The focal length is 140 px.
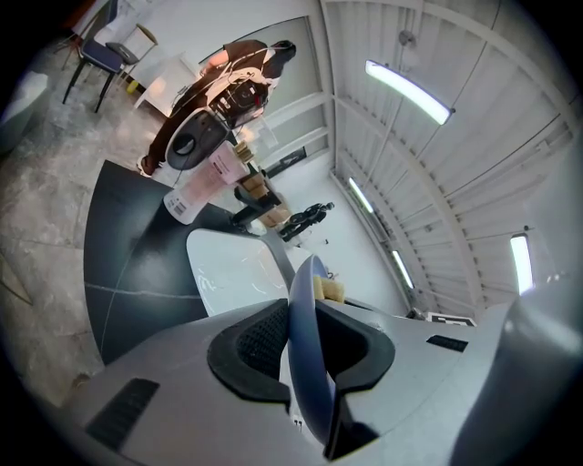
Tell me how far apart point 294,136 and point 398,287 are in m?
5.34

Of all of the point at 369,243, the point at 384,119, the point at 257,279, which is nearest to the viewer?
the point at 257,279

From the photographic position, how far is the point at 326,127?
3.03 m

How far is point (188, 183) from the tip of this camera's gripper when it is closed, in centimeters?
26.9

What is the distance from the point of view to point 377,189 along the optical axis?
127.15 inches

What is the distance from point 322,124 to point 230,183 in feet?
12.75

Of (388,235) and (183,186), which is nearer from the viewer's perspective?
(183,186)

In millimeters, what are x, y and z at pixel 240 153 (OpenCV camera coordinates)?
(-91, -132, 204)

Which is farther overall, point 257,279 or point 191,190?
point 257,279

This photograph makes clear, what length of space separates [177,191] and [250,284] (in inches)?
12.04

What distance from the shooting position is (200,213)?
31.9 centimetres

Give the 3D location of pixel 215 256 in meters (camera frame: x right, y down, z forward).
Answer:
(-0.195, 0.060, 0.307)

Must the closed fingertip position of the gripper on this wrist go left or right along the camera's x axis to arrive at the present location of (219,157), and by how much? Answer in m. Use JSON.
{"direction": "left", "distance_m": 0.136}

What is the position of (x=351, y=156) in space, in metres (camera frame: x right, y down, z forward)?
(1.590, -2.170, 3.504)

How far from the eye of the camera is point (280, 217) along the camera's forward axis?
295.1 centimetres

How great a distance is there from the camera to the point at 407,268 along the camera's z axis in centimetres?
315.2

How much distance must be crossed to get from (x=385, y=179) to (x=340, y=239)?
7.848ft

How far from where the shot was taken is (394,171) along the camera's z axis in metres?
2.24

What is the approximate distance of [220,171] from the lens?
0.21 m

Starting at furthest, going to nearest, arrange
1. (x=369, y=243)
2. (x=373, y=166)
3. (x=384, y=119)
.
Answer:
(x=369, y=243) > (x=373, y=166) > (x=384, y=119)

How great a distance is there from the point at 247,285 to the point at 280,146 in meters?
3.53

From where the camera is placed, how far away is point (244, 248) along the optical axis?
462 mm

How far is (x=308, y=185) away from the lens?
4.86 metres

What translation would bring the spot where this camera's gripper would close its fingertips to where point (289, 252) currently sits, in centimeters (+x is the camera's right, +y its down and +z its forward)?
(-9.8, 24.8, 186.6)

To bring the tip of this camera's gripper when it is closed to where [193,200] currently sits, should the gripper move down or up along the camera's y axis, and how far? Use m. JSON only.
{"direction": "up", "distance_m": 0.112}

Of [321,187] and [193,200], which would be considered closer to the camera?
[193,200]

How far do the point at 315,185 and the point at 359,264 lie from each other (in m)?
3.19
